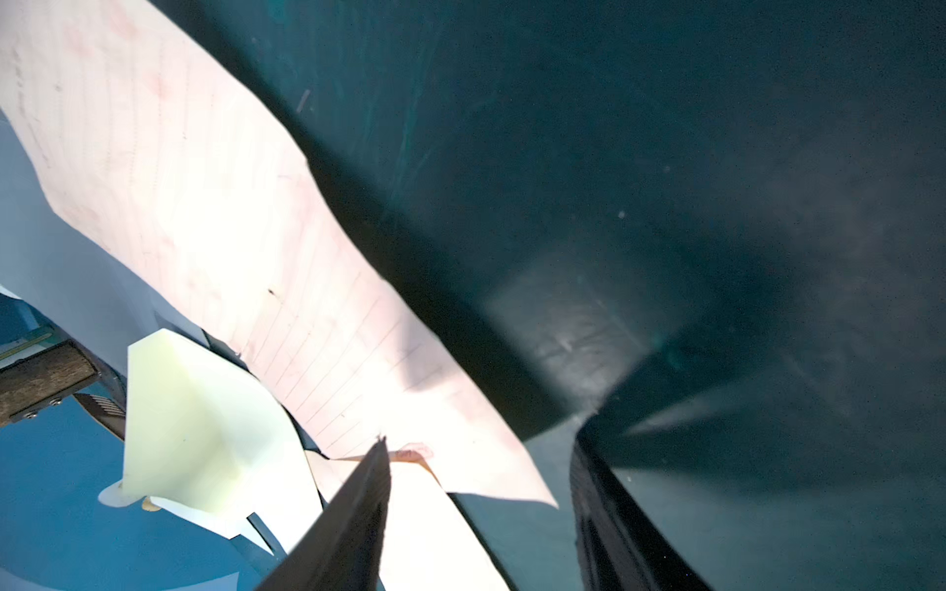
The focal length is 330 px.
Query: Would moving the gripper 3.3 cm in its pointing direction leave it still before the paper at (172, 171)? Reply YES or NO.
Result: YES.
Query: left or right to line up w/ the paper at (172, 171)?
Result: Confirmed: left.
